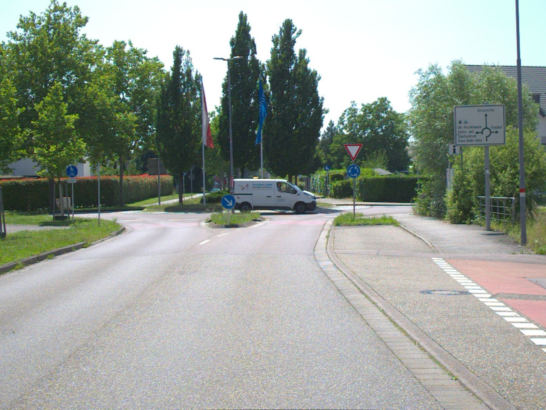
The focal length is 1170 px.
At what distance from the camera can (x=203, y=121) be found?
75.2 meters

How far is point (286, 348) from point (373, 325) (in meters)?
2.13

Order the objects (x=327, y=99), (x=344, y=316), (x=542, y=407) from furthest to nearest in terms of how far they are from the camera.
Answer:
(x=327, y=99) → (x=344, y=316) → (x=542, y=407)

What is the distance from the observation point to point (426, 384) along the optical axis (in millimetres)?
9174

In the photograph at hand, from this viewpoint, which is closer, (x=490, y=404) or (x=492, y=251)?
(x=490, y=404)

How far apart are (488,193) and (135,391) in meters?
33.6

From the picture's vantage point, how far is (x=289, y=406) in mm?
8226

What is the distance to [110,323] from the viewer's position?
43.9 ft

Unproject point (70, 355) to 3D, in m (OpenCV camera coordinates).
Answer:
(-1.86, 1.37, 10.79)

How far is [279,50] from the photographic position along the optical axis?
73.1m

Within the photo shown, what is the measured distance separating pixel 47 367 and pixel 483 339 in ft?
14.1

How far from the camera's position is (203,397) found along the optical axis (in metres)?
8.51

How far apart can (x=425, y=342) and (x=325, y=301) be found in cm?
444

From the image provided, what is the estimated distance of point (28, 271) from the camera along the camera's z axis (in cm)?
2289

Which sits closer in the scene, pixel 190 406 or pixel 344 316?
pixel 190 406

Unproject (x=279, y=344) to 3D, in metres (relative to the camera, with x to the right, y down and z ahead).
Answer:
(0.06, 1.36, 11.53)

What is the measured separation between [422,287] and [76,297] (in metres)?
5.28

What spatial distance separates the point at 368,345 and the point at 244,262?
12184 millimetres

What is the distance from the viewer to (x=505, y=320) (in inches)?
531

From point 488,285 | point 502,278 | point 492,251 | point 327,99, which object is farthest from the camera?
point 327,99

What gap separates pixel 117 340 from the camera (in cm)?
1187

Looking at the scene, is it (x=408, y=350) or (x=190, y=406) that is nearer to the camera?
(x=190, y=406)

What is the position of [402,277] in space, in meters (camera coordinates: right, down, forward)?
(2.23, 1.24, 20.13)
